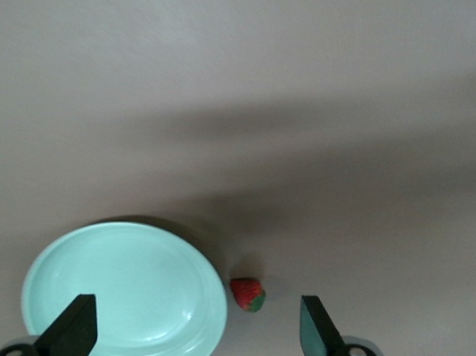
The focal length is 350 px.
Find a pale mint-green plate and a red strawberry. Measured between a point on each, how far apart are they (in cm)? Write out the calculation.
Pale mint-green plate: at (158, 290), depth ≈ 36.6 cm
Red strawberry: at (249, 293), depth ≈ 33.7 cm
Offset across the image ≈ 9.4 cm
Depth offset = 36.6 - 33.7 = 2.9 cm
Straight-line distance = sqrt(offset across the image^2 + depth offset^2) = sqrt(9.4^2 + 2.9^2) = 9.8 cm
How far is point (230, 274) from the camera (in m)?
0.369
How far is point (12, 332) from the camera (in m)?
0.377
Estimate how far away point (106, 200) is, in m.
0.338
